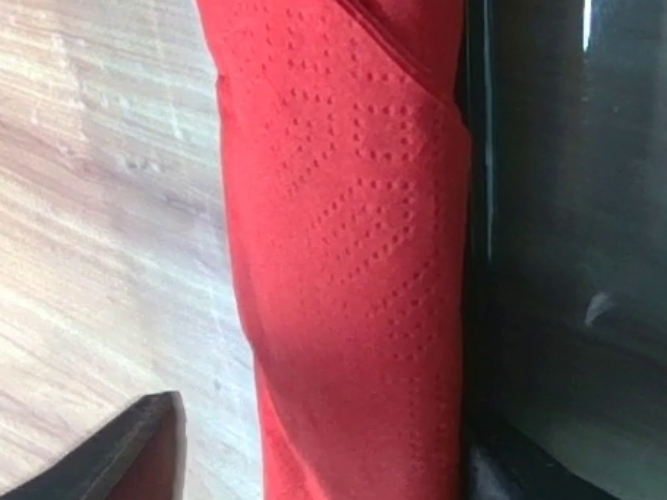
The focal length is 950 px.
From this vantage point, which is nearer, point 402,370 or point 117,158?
point 402,370

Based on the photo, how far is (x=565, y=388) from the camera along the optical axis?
0.449ft

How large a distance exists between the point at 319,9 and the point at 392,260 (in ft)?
0.099

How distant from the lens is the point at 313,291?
11.9 centimetres

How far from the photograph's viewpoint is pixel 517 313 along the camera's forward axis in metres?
0.136

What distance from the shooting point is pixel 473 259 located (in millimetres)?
136

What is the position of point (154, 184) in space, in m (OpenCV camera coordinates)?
(-0.033, -0.012, 0.173)

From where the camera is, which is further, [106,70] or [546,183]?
[106,70]

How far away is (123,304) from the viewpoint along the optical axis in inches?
7.90

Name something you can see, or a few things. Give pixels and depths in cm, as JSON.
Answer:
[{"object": "rolled bright red paper napkin", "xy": [356, 290], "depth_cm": 11.7}]

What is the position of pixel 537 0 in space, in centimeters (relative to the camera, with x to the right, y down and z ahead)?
(2.4, -2.9, 11.1)

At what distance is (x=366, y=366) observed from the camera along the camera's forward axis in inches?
4.76

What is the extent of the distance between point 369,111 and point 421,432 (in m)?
0.044

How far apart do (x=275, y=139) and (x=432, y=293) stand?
0.086ft

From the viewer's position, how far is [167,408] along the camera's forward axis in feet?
0.452

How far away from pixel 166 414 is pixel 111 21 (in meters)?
0.067

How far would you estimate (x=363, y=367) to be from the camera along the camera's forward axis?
0.121m

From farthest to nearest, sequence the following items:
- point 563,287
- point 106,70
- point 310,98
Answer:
point 106,70 → point 563,287 → point 310,98
